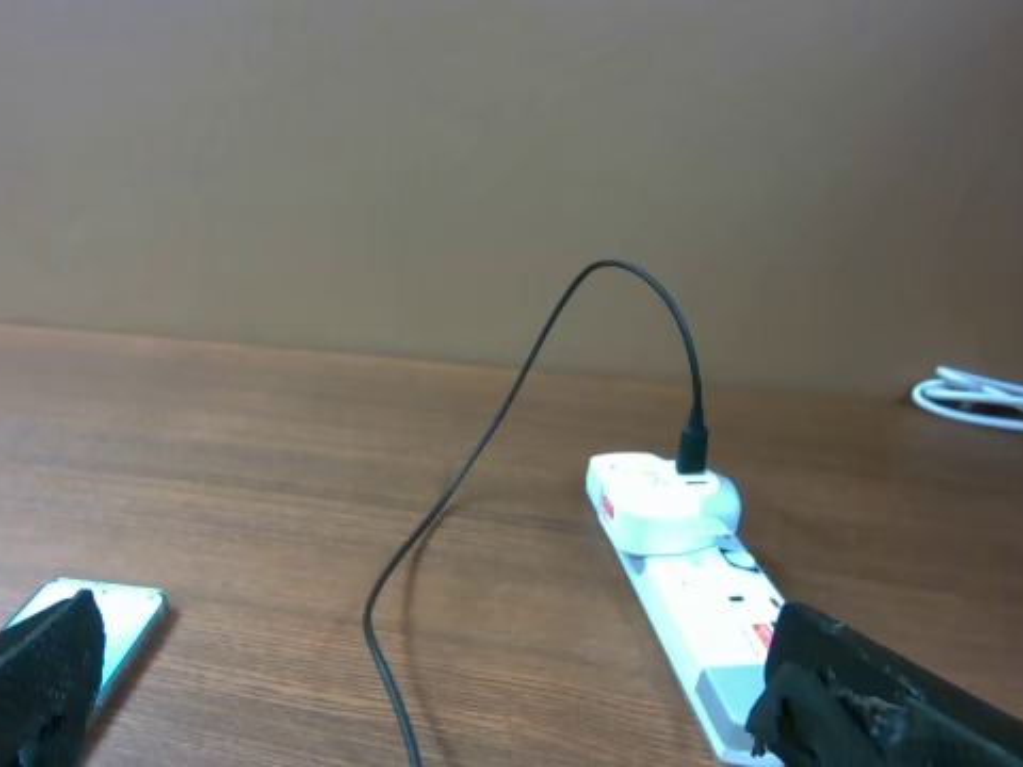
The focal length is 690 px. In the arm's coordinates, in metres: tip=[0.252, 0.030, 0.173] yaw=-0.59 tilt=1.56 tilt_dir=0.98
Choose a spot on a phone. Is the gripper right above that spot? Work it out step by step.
Phone: at (133, 606)
Going straight down, the gripper lands: below the image
Error right in the image ≈ -0.145 m
Error up in the image ≈ 0.187 m
Image right, in the arm's axes = (cos(yaw), sin(yaw)) = (cos(-0.59), sin(-0.59)) = (0.831, -0.556)
Image up, in the arm's axes = (-sin(yaw), cos(yaw)) = (0.556, 0.831)
Move = error right × image right + error up × image up = -0.145 × (0.831, -0.556) + 0.187 × (0.556, 0.831) = (-0.017, 0.236) m
New position = tip + move = (0.252, 0.030) + (-0.017, 0.236) = (0.235, 0.266) m
Distance to move = √((-0.017)² + 0.236²) = 0.237 m
Lined up (within 0.02 m)? 0.237 ≥ 0.02, so no
